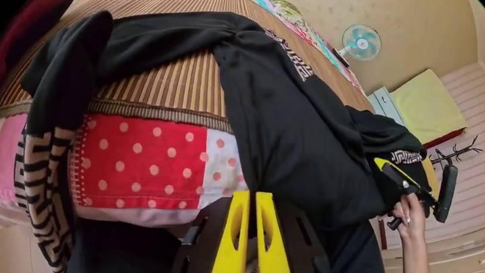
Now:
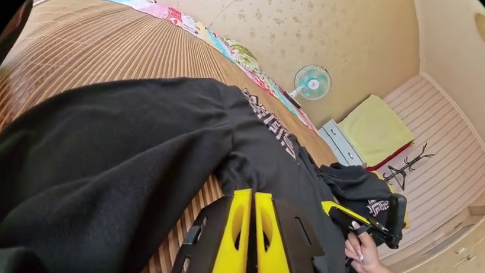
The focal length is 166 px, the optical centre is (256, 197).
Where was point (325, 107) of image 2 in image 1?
[376, 72]
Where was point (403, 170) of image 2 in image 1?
[450, 158]
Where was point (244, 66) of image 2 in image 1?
[285, 18]
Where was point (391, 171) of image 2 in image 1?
[438, 155]
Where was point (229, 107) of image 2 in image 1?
[240, 29]
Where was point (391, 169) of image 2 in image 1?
[438, 153]
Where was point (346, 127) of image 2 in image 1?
[398, 98]
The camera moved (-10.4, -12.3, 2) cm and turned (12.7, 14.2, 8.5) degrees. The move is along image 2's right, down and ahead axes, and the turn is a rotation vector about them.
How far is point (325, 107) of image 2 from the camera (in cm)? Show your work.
In image 1: (376, 72)
Lens distortion: too large to triangulate
Depth by eye ≈ 237.9 cm
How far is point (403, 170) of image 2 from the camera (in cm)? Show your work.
In image 1: (450, 158)
Lens distortion: too large to triangulate
Depth by eye ≈ 209.3 cm
